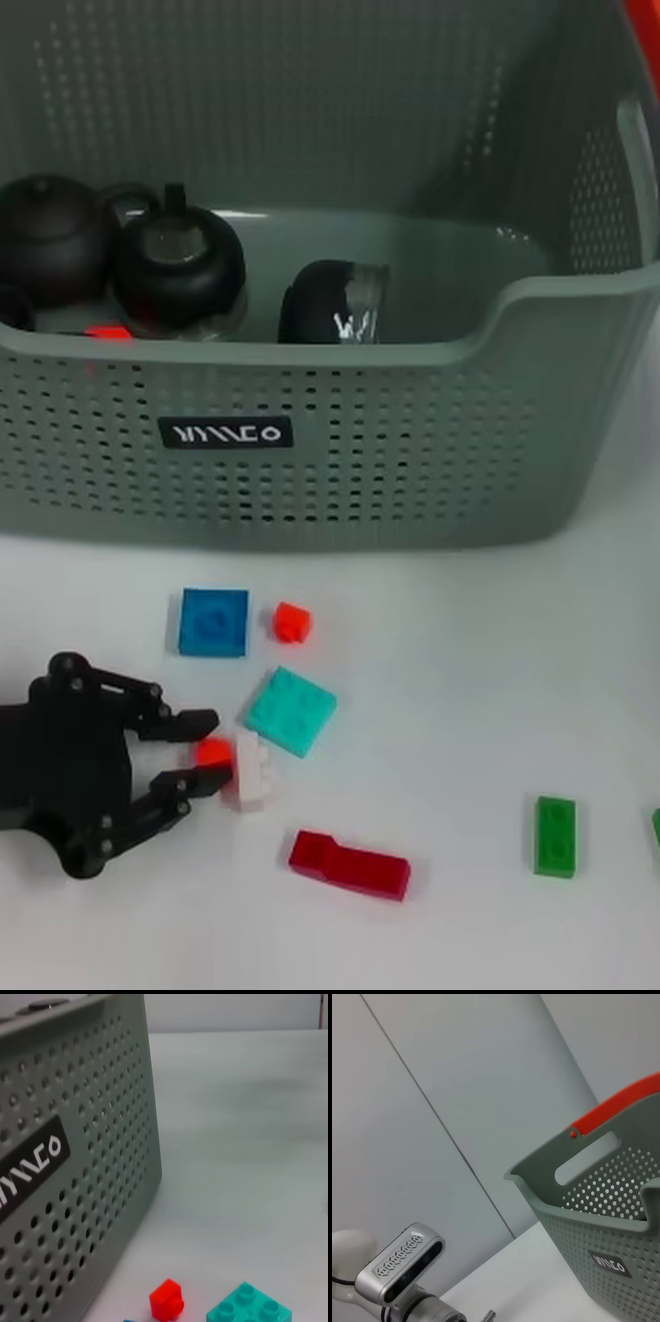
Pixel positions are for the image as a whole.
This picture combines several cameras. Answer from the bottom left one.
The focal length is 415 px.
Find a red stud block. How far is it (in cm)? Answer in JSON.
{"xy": [166, 1299], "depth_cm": 22.0}
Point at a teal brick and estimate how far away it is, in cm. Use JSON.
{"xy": [249, 1310], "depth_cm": 21.6}
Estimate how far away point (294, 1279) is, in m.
0.244
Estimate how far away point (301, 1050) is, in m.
0.652
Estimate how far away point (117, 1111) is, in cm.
24.2
